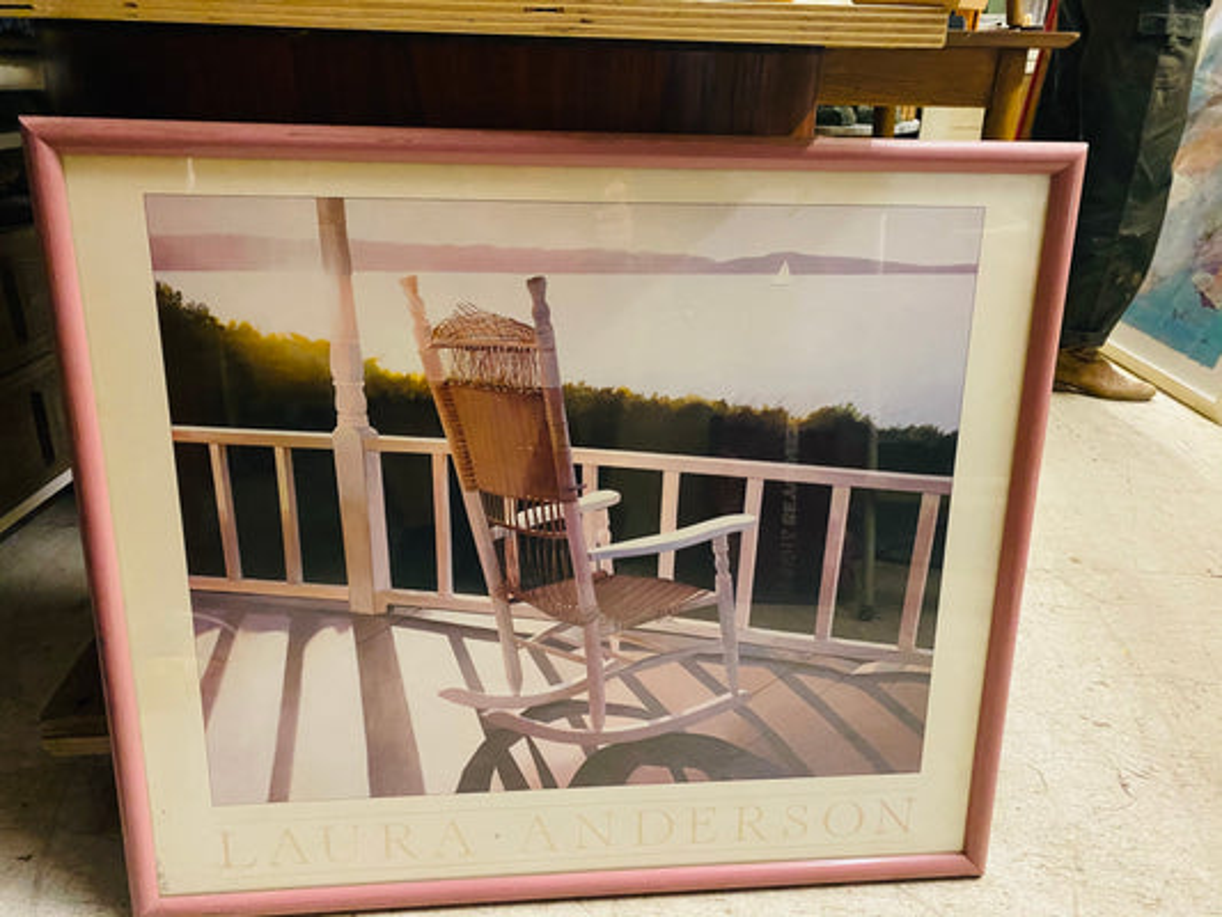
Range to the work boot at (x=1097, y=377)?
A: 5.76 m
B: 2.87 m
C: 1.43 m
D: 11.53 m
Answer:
B
